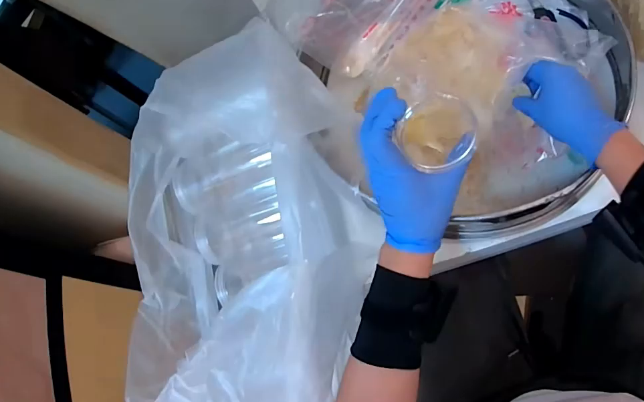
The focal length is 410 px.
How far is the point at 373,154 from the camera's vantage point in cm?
35.4

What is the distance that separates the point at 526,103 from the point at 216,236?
43.2 centimetres

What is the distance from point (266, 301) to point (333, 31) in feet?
1.323

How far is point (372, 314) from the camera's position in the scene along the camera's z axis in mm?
392

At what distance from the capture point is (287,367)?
36.5cm

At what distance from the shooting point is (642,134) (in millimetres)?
407

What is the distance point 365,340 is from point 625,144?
317 millimetres

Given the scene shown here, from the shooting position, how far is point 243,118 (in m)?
0.423

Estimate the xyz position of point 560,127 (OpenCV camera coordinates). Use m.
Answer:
(0.237, -0.078, 0.359)

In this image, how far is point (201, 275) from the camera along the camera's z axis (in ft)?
1.731

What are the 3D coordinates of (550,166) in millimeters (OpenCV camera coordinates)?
(282, -46, 454)

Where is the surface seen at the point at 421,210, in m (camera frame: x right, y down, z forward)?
(0.088, 0.008, 0.357)

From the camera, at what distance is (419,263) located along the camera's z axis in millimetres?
378

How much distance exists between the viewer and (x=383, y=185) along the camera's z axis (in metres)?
0.368

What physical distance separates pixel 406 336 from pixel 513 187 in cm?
23.6

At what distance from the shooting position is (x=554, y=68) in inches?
14.79
